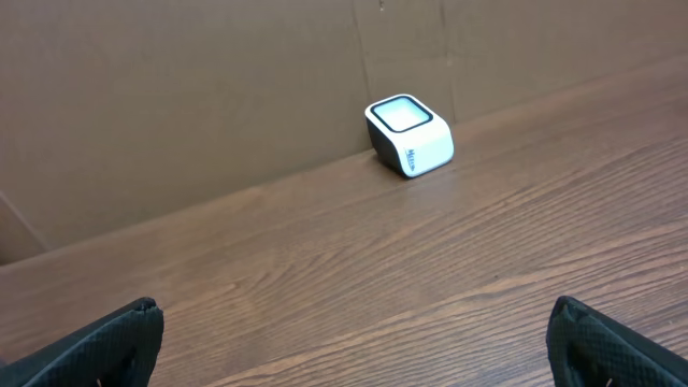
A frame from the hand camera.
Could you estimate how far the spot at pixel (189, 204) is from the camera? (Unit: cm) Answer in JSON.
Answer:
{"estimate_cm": 62.7}
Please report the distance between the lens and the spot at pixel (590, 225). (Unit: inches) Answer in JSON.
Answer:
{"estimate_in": 13.4}
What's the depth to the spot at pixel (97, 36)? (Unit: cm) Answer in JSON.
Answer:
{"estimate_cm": 49.0}
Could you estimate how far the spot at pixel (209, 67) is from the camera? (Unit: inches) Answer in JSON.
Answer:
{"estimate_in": 21.0}
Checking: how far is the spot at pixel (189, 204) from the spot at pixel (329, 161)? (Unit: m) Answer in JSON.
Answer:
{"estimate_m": 0.263}
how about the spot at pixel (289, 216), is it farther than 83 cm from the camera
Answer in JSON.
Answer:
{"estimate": false}
